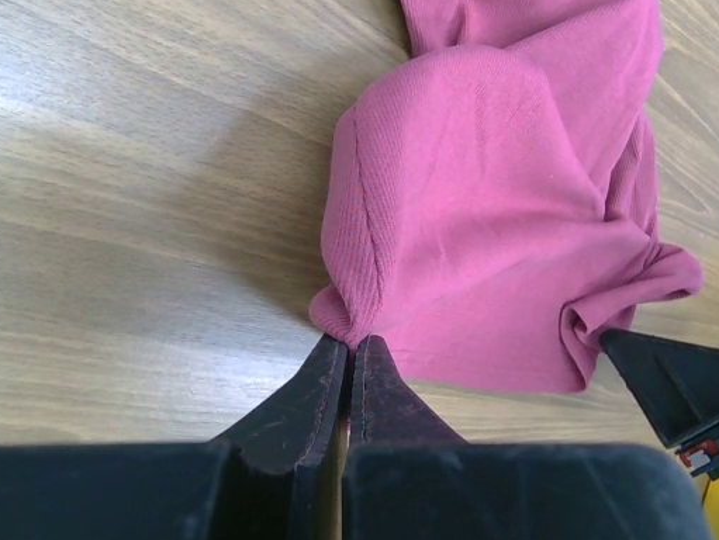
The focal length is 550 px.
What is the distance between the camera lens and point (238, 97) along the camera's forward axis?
0.756 ft

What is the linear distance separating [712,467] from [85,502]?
32.4 centimetres

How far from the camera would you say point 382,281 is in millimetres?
167

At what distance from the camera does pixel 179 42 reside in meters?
0.215

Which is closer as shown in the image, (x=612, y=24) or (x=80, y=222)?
(x=80, y=222)

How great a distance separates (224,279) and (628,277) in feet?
0.857

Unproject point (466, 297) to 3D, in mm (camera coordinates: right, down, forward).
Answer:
(57, 15, 294)

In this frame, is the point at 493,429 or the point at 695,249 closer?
the point at 493,429

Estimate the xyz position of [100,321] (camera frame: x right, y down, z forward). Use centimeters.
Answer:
(-10.2, 2.0, 21.9)

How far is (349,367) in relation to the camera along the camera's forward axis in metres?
0.117

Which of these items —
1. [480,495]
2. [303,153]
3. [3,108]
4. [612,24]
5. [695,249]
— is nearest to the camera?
[480,495]

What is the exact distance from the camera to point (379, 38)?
0.257m

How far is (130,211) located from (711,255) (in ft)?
1.444

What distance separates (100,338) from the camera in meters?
0.220

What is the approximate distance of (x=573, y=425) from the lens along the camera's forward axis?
0.390 m

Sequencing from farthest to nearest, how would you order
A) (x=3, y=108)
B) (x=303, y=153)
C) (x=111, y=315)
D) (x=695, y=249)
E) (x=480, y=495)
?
(x=695, y=249) > (x=303, y=153) > (x=111, y=315) > (x=3, y=108) > (x=480, y=495)

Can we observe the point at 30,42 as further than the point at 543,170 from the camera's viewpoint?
No

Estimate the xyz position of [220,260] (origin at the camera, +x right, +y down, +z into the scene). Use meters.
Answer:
(-0.060, -0.004, 0.239)

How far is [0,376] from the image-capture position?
0.673 feet

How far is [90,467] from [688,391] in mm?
338

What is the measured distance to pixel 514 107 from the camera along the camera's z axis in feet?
0.844

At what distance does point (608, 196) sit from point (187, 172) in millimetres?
252

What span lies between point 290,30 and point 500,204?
0.129 meters
